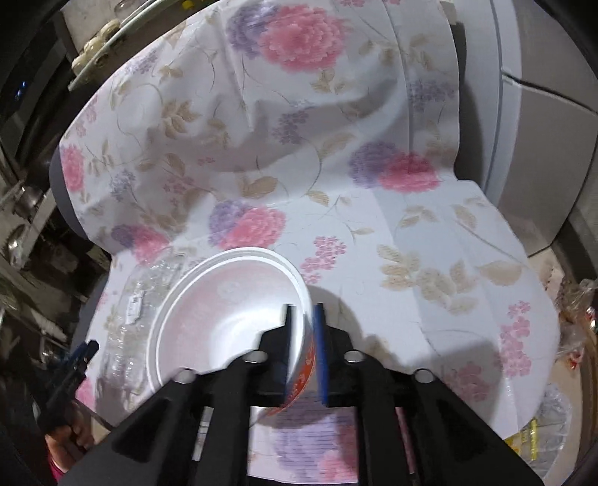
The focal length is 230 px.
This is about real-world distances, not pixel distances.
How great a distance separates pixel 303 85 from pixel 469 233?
0.269 metres

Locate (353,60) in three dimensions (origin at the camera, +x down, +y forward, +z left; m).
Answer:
(-0.241, 0.204, -0.065)

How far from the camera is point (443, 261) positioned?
0.206 m

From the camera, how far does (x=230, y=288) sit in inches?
7.10

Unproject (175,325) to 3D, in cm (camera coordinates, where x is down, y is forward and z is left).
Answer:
(5.8, 16.2, 10.3)

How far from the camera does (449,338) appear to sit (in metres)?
0.160

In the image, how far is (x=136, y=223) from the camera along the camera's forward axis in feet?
1.198

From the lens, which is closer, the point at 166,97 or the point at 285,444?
the point at 285,444

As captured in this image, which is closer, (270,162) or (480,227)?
(480,227)

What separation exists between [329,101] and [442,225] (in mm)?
208

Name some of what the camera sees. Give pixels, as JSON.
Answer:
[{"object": "grey cabinet", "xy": [542, 150]}]

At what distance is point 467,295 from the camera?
0.174m

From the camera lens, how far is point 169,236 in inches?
15.35

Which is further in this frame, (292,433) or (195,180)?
(195,180)

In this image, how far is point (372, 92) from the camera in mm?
232

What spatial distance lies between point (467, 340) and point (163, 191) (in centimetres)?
44.8

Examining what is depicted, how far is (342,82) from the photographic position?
227mm

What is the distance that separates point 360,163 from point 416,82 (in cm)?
15.1
